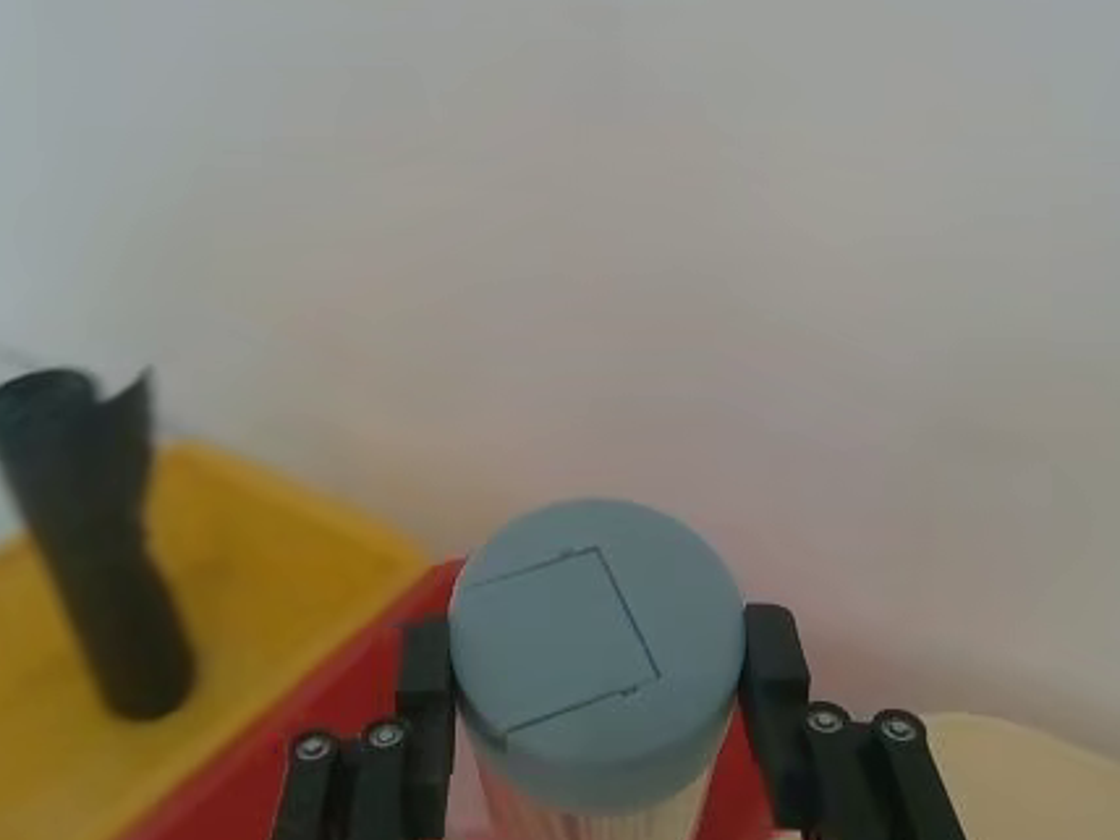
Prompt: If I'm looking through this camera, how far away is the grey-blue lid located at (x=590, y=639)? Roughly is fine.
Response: Roughly 0.16 meters from the viewpoint.

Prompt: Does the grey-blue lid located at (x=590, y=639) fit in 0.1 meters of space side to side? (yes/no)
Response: Yes

